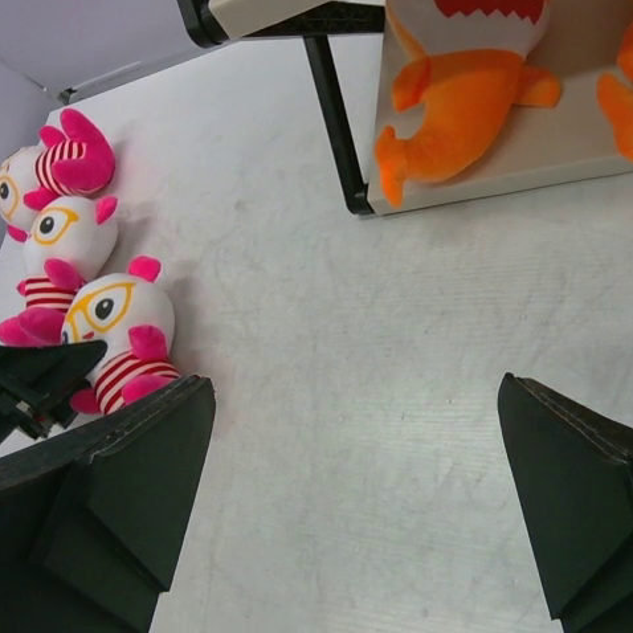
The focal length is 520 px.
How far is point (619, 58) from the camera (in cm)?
36.9
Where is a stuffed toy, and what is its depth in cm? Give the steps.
Pixel: (74, 159)
Edge pixels: (2, 214), (101, 135)
Apparent span = sqrt((101 - 2)^2 + (214 - 135)^2) = 127 px
Physical span ≈ 17.0 cm
Depth = focal length * physical span / apparent span = 520 * 17.0 / 127 = 69.6 cm
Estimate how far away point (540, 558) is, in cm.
11.6
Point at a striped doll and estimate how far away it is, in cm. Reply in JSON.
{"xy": [122, 309], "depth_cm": 50.0}
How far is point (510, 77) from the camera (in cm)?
38.0
